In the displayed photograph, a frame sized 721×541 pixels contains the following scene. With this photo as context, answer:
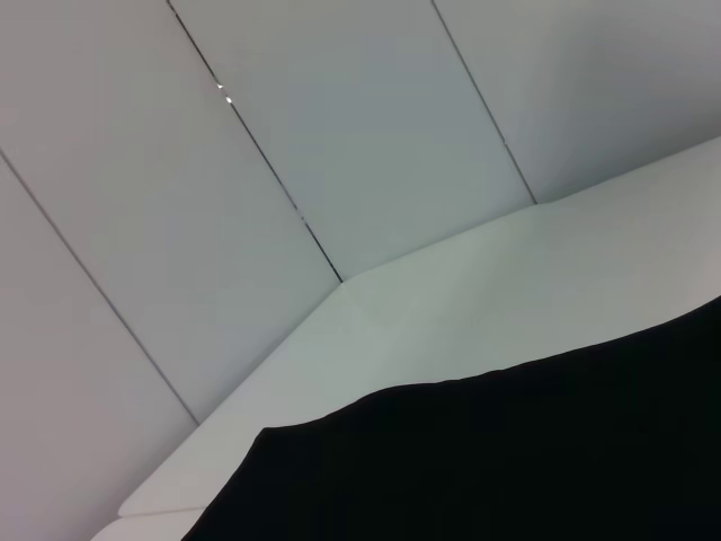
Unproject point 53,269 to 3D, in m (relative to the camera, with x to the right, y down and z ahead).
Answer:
(-0.409, -0.003, 0.896)

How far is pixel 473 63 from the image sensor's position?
0.937m

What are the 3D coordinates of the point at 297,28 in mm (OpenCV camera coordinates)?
(-105, -367, 1034)

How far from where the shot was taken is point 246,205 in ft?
3.745

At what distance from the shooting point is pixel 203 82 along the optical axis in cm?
112.5

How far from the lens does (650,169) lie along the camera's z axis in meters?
0.879

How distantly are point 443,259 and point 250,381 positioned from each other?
13.73 inches

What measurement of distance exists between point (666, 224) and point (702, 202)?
0.134ft

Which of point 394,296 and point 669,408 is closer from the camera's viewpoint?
point 669,408

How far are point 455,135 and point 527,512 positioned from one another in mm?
703

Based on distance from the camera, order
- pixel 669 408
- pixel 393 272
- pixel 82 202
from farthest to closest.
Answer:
pixel 393 272
pixel 82 202
pixel 669 408

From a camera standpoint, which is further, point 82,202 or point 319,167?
point 319,167

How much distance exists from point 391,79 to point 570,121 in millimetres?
268

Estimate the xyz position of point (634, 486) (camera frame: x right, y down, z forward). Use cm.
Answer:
(14.8, 11.8, 38.1)

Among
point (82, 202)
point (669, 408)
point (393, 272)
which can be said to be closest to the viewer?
point (669, 408)

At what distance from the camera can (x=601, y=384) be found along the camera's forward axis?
481mm

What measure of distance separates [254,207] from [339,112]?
21.9cm

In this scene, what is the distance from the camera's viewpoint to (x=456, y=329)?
76.2cm

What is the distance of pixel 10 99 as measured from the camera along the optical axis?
89.4 cm

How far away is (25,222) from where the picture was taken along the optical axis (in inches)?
34.71

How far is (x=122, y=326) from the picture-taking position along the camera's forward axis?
949 millimetres

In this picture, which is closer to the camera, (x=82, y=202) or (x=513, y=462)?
(x=513, y=462)

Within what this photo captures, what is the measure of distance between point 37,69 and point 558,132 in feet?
2.323
